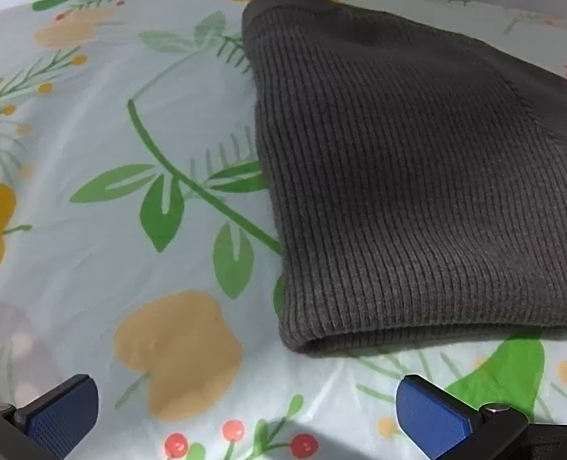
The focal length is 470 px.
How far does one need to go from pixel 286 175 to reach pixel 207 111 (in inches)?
4.69

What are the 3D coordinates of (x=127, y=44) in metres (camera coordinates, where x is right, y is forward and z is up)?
(-0.133, 0.372, 0.165)

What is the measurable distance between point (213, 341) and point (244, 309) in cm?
2.3

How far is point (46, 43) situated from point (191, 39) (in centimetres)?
14.6

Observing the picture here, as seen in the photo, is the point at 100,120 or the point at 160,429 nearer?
the point at 160,429

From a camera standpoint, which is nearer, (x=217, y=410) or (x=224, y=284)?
(x=217, y=410)

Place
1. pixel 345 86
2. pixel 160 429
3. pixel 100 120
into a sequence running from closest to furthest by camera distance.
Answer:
pixel 160 429, pixel 345 86, pixel 100 120

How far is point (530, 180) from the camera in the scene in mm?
229

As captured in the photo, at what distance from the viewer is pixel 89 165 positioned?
29.2 centimetres

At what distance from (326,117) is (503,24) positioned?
12.07 inches

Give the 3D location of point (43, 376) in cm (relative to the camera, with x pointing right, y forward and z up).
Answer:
(-12.2, 20.9, -7.4)

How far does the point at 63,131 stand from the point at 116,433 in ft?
0.733

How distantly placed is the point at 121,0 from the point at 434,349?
0.429 m

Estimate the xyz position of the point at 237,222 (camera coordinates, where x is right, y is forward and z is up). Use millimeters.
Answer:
(-26, 265, 4)

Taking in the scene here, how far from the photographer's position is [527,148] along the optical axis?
23.8 cm

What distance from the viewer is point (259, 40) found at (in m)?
0.297

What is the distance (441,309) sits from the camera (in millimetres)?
194

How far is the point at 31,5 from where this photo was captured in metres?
0.431

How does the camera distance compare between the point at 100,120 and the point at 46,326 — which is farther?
the point at 100,120

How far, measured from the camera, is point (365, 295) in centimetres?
19.4

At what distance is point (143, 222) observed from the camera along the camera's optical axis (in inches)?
10.38

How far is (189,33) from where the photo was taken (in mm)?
379

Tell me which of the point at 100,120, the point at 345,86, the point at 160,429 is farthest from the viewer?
the point at 100,120
